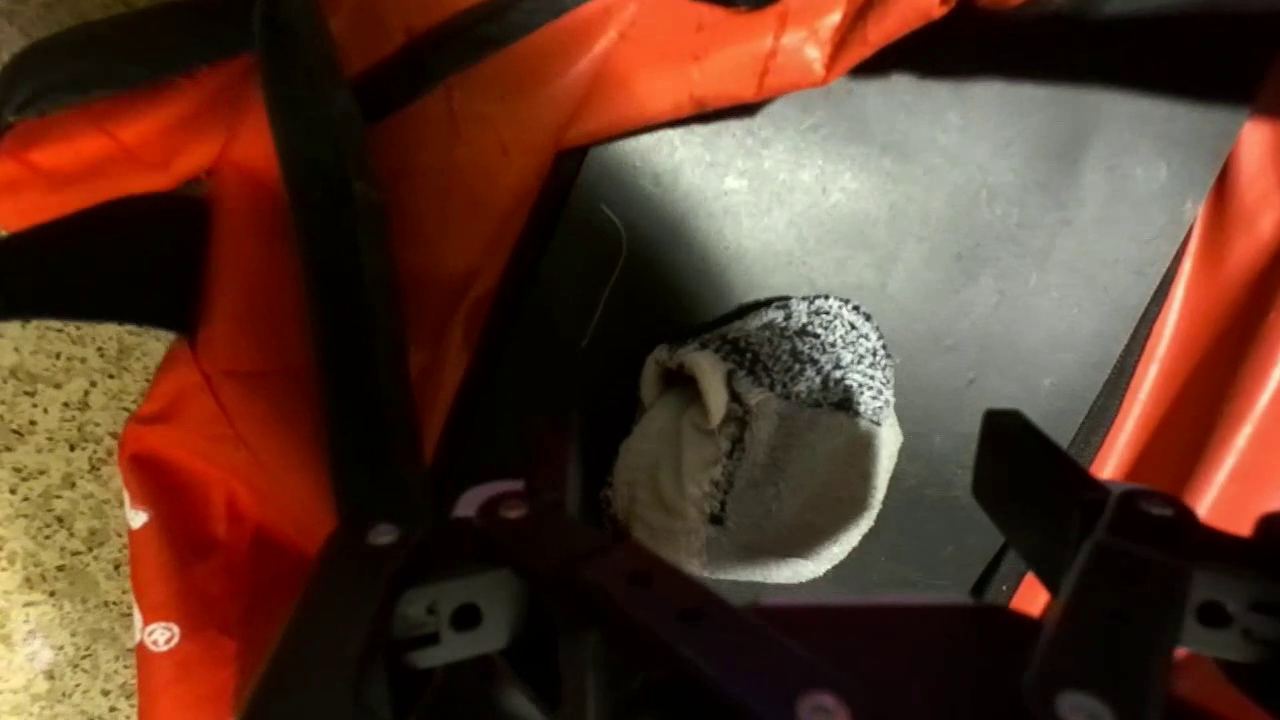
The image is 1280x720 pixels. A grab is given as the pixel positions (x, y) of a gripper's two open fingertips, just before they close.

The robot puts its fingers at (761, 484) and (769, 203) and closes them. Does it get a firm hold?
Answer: No

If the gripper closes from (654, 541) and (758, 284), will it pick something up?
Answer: Yes

